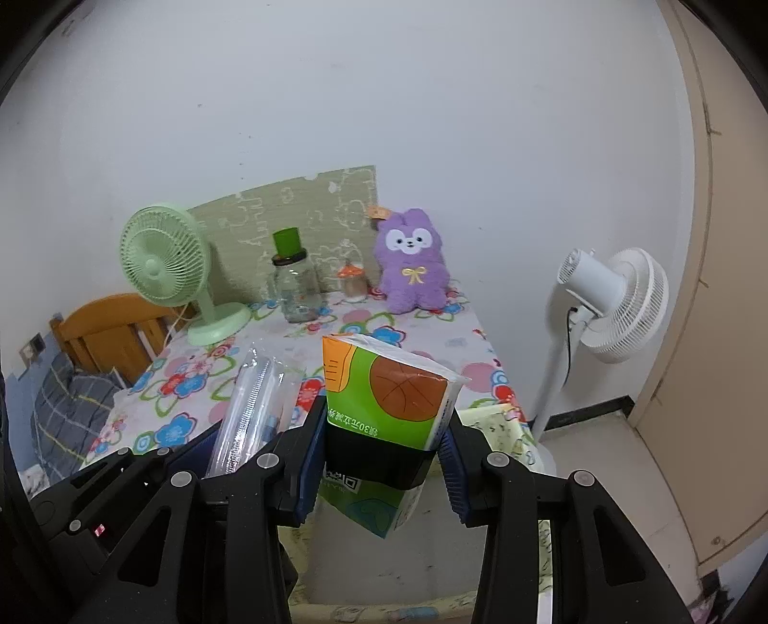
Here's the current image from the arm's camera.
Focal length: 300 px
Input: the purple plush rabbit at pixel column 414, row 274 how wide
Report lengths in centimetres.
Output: 12.3 centimetres
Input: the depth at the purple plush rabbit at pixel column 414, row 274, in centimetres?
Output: 54.7 centimetres
